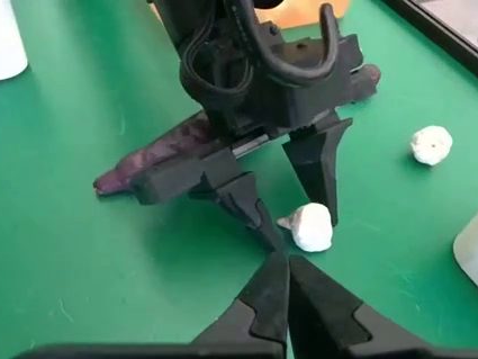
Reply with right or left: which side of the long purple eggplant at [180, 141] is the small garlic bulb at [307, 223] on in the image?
right
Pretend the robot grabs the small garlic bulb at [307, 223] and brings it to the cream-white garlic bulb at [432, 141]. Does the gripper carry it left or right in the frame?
right
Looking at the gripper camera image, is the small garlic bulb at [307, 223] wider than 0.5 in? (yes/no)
Yes
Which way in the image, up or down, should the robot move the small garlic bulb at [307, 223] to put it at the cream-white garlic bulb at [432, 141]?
up
